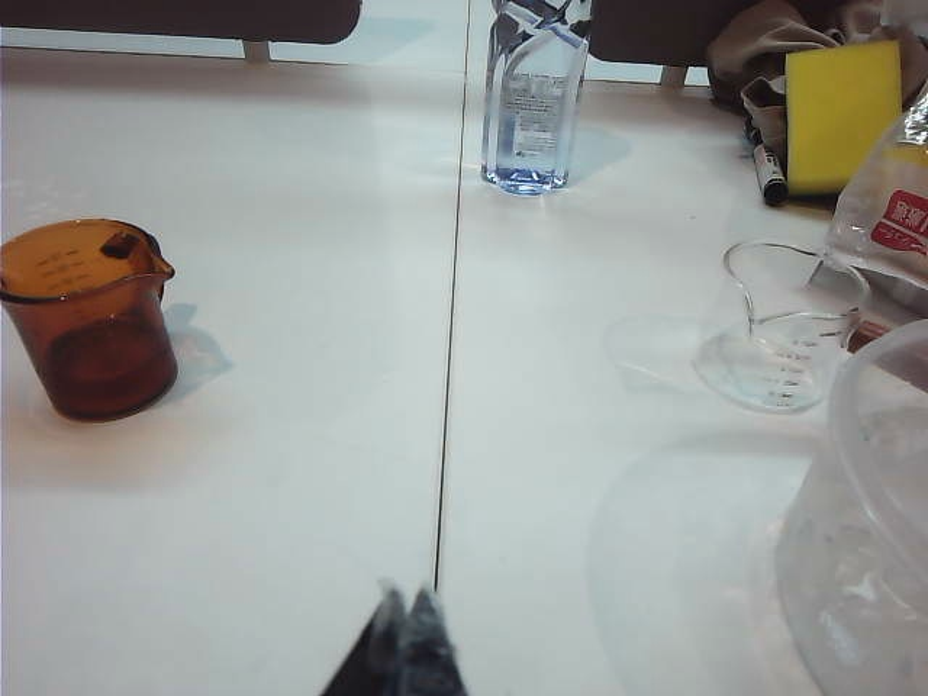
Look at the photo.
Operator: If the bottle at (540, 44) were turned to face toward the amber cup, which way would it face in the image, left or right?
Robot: left
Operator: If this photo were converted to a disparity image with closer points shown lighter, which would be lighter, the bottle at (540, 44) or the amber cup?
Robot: the amber cup
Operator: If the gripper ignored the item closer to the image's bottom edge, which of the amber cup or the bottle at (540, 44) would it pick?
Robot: the bottle
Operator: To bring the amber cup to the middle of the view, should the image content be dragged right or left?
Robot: right
